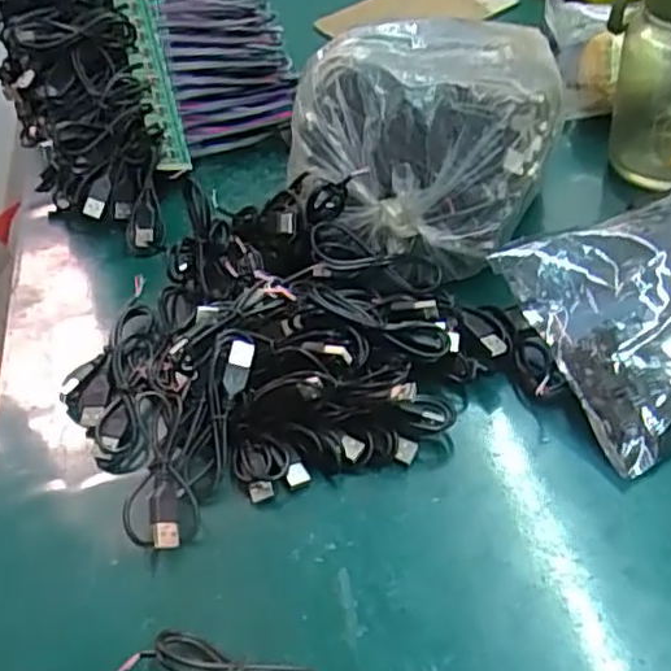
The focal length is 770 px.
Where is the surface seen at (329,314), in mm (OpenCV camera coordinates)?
(-3, -11, 430)

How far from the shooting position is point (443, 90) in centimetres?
43.4

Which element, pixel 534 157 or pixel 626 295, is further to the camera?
pixel 534 157

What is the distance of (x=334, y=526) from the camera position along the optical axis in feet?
1.294

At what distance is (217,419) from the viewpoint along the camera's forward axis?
41.8cm

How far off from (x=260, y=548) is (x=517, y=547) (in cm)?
13.0

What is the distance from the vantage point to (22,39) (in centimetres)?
56.4

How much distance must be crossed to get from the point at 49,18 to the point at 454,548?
465mm

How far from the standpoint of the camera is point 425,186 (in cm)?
45.2

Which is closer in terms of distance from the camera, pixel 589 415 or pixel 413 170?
pixel 589 415

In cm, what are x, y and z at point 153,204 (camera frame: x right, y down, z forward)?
(-13.4, -9.7, 57.5)

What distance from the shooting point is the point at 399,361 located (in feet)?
1.420

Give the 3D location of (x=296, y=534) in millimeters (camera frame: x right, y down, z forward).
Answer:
(-20, 103, 394)

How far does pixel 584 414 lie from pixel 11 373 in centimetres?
35.3

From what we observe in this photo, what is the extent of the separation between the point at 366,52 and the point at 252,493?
0.266m

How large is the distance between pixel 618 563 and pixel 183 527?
0.219 m

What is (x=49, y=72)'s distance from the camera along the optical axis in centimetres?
57.7

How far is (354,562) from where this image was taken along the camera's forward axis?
0.379 m

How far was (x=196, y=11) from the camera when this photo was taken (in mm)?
632

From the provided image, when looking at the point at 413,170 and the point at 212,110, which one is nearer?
the point at 413,170

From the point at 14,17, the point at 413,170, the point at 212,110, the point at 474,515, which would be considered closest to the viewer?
the point at 474,515

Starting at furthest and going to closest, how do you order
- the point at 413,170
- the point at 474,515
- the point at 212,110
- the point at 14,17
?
the point at 212,110, the point at 14,17, the point at 413,170, the point at 474,515

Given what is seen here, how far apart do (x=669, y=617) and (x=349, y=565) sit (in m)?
0.150
